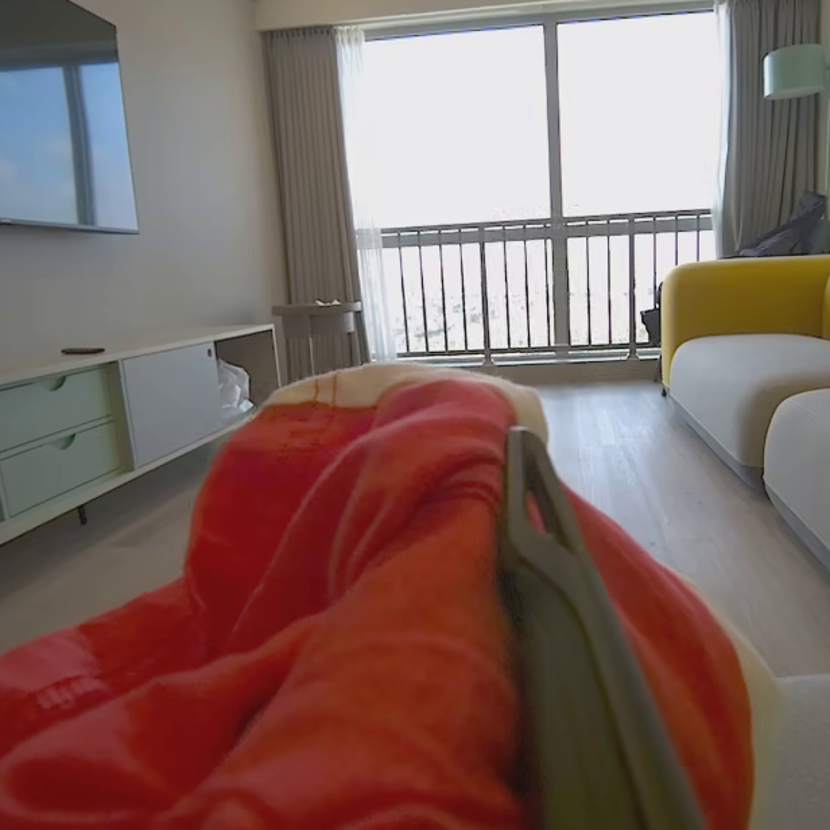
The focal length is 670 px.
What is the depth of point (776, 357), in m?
1.980
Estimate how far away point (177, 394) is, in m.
2.049
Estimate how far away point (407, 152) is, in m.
3.905
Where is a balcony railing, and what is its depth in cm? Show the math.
Pixel: (483, 276)
Opposite edges: (547, 220), (554, 355)
Apparent size = sqrt((554 - 547)^2 + (355 - 220)^2) = 135 px
Actual size: about 77.9 cm
Depth = focal length * actual size / apparent size = 670 * 77.9 / 135 = 386.6 cm
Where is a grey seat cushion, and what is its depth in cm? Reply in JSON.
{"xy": [740, 375], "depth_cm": 189.7}
